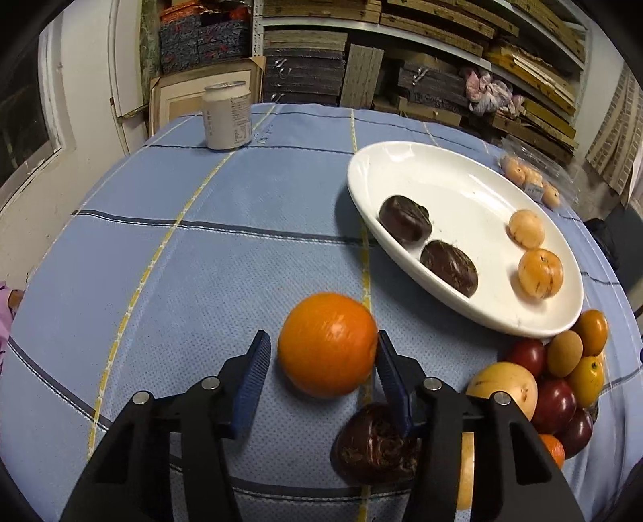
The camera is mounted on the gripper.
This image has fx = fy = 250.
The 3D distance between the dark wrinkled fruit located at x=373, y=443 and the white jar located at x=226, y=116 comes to 33.3 cm.
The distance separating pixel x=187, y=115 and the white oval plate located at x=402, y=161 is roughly 44.3 cm.
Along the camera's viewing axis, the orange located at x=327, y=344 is 9.2 cm out.
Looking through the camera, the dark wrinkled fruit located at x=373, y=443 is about 8.5 cm away.
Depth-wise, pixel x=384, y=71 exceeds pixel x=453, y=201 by 77.1 cm.
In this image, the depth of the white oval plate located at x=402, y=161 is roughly 24.5 cm.
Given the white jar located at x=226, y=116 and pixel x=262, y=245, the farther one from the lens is the white jar located at x=226, y=116.
